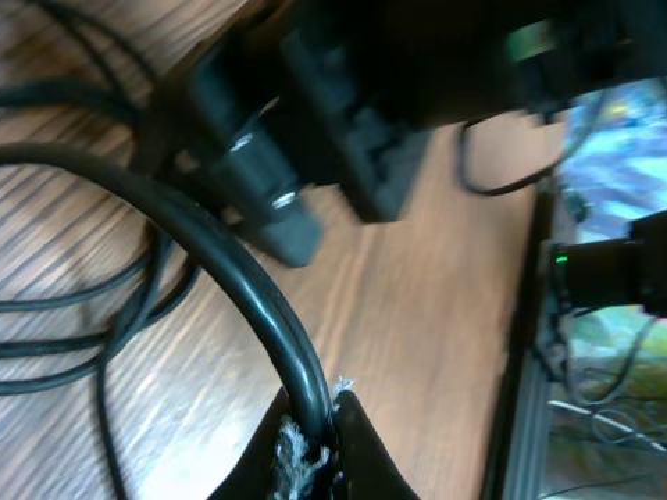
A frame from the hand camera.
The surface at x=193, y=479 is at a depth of one hundred seventy-five millimetres.
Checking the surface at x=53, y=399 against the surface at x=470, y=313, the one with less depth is the surface at x=53, y=399.
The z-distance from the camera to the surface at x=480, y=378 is three hundred fifty-five millimetres.
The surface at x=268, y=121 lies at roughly one hundred eighteen millimetres from the camera.
